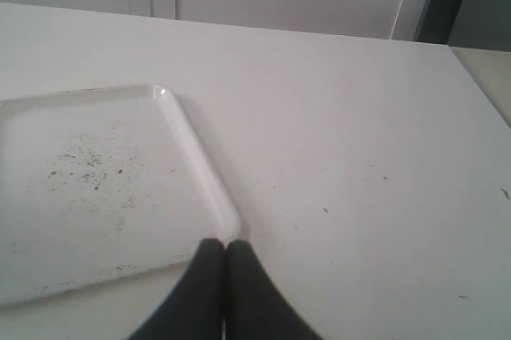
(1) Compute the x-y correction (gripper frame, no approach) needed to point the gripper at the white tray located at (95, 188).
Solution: left: 11 centimetres, then down: 9 centimetres
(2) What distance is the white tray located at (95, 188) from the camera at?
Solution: 38 centimetres
